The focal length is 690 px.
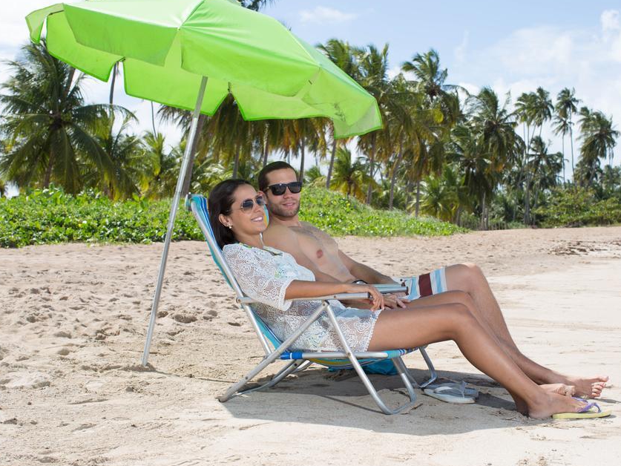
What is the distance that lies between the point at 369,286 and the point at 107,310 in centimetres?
332

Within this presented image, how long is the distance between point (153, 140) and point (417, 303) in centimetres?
3283

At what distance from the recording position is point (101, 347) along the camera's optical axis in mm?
4558

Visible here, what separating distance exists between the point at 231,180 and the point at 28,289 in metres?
3.65

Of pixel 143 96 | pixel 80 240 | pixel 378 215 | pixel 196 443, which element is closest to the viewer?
pixel 196 443

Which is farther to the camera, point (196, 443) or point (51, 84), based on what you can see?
point (51, 84)

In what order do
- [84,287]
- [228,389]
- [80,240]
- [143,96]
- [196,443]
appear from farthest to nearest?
1. [80,240]
2. [84,287]
3. [143,96]
4. [228,389]
5. [196,443]

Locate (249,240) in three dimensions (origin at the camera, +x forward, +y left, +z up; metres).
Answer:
(3.60, 0.32, -0.04)

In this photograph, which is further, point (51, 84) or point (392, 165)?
point (392, 165)

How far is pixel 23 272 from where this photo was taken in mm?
7636

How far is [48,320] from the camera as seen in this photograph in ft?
16.9

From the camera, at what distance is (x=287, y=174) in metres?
3.90

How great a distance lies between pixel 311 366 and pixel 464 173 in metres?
44.5

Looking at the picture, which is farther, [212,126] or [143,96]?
[212,126]

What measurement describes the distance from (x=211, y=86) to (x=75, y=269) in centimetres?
427

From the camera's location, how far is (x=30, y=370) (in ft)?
12.7

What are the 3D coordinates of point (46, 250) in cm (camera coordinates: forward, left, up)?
(1043, 395, -26)

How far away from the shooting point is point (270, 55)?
125 inches

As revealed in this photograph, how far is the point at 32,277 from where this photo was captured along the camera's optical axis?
288 inches

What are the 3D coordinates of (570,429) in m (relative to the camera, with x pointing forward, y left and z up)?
(2.85, -1.09, -0.82)

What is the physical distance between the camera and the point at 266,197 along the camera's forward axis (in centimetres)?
384

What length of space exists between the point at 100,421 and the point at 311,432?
3.13ft

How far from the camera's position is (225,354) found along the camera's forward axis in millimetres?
4707
